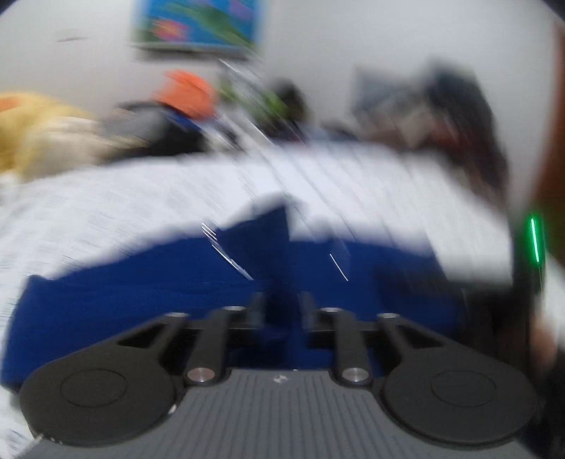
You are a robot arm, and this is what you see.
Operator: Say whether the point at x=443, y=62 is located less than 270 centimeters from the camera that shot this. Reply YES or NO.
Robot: YES
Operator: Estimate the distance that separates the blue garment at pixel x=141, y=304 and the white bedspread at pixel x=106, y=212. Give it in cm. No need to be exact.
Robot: 22
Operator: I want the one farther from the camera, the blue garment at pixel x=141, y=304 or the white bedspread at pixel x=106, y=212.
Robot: white bedspread
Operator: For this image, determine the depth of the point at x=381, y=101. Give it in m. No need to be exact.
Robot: 1.81
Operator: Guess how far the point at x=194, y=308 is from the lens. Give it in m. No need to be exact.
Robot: 0.23
